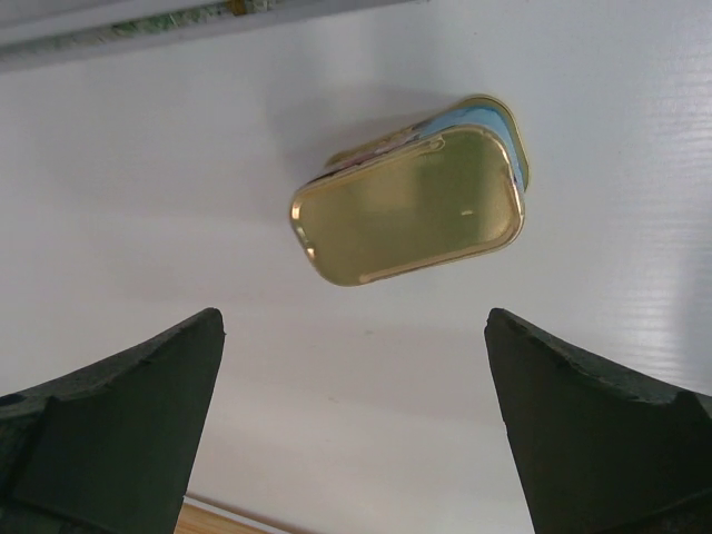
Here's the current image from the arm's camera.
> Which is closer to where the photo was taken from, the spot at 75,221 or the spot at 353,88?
spot at 353,88
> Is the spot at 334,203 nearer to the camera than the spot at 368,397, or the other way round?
spot at 334,203
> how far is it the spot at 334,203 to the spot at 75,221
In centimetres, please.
23.4
